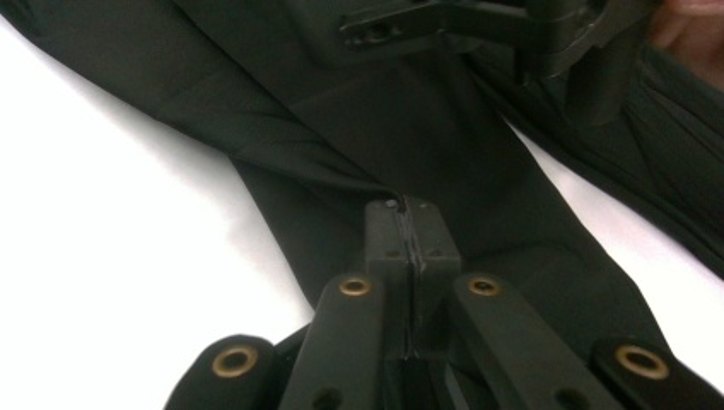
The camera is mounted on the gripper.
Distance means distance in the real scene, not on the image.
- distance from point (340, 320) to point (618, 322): 166 mm.
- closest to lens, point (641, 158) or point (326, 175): Point (326, 175).
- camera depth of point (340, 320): 63 mm.
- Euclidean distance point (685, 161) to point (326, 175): 231 mm.
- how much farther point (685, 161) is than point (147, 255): 106 mm.
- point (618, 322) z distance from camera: 170 mm.
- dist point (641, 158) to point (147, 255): 263 mm.
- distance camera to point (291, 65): 176 mm.
